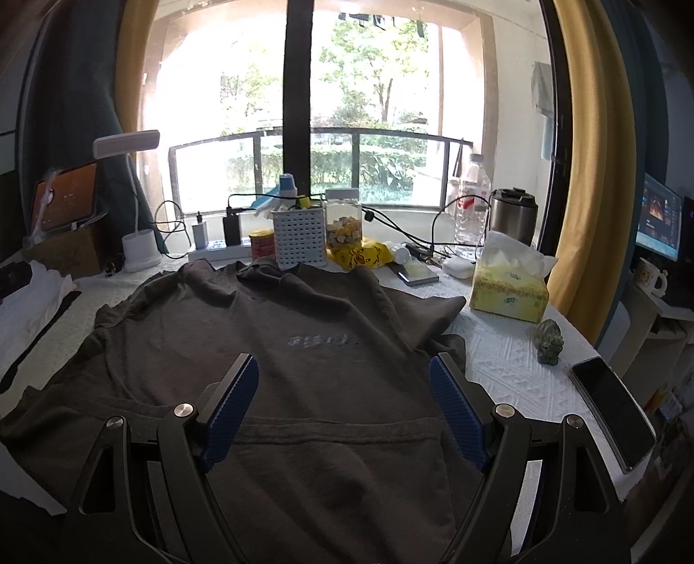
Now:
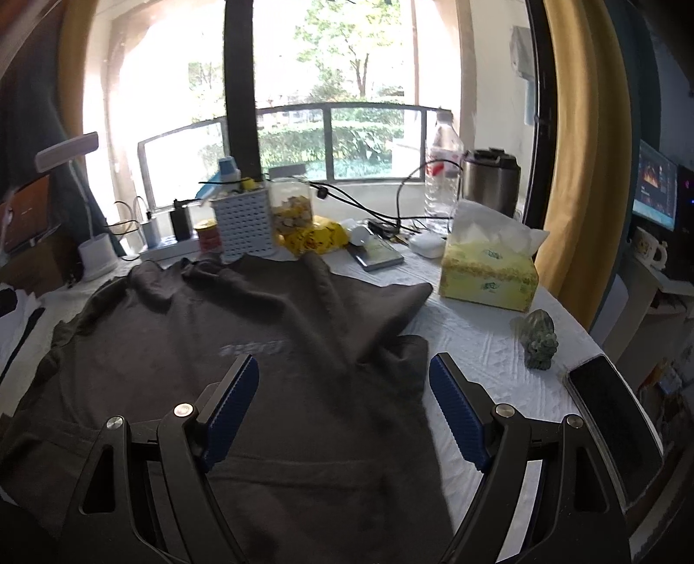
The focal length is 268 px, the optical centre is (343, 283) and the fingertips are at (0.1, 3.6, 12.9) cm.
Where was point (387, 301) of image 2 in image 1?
[431, 308]
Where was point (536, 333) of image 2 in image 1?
[547, 335]
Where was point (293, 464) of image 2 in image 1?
[370, 426]
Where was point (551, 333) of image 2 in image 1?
[558, 335]
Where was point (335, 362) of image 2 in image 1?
[396, 351]
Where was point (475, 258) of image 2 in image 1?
[500, 278]
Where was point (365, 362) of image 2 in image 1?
[422, 349]
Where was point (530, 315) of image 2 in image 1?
[541, 323]
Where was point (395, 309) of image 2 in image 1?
[440, 313]
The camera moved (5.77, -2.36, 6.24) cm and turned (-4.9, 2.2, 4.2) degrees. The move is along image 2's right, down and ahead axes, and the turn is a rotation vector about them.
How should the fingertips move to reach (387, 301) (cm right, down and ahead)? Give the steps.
Match in image 1: (431, 308)
Lens distortion: too large to triangulate
Depth by eye ~ 28.5 cm
Right of the camera = (x - centre x) * depth / focal length = (387 - 343) * 28.5 / 268 = 4.7 cm
Down from the camera = (y - centre y) * depth / focal length = (301 - 283) * 28.5 / 268 = 1.9 cm
From the fingertips = (right, down, depth) - fingertips = (4.7, 1.9, 28.5) - (0.1, 3.6, 12.9) = (4.6, -1.7, 15.6) cm
Would closing now pinch that exact spot? no
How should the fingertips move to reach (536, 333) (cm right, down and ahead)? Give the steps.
Match in image 1: (547, 335)
Lens distortion: large, but it has little effect on this depth
With the camera's turn undone = (547, 335) rotated by (4.9, -2.2, -4.2) degrees = (532, 296)
Shift in y = 296 - 333 = -37 px
Pixels from centre = 296 - 283 = 13 px
Depth = (focal length * move down - pixels from centre * move ahead) / shift = (268 * (-2.36) - 13 * 6.24) / (-37) = (-632.48 - 81.12) / (-37) = -713.6 / (-37) = 19.3 cm
Right of the camera ~ 17.4 cm
Down from the camera ~ 4.5 cm
From the fingertips = (right, down, depth) - fingertips = (17.4, 4.5, 19.3) - (0.1, 3.6, 12.9) = (17.3, 0.9, 6.4) cm
Would closing now pinch that exact spot? no
